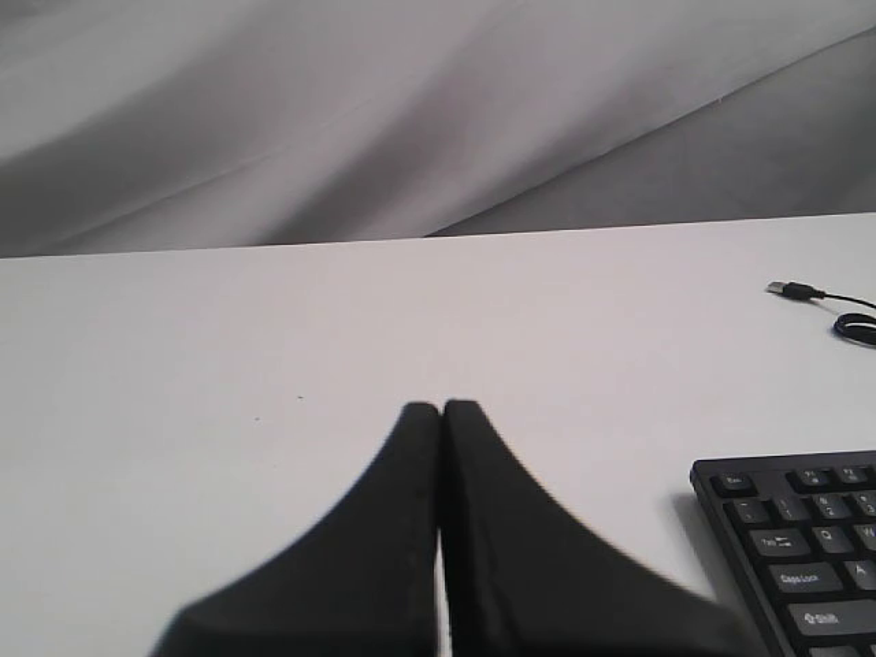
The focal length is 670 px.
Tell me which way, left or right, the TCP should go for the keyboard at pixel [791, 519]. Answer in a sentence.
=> It's right for the keyboard.
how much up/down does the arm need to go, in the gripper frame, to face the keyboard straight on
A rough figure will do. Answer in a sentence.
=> Move 128mm down.
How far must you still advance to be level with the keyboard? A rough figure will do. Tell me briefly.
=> 150mm from the fingertips.
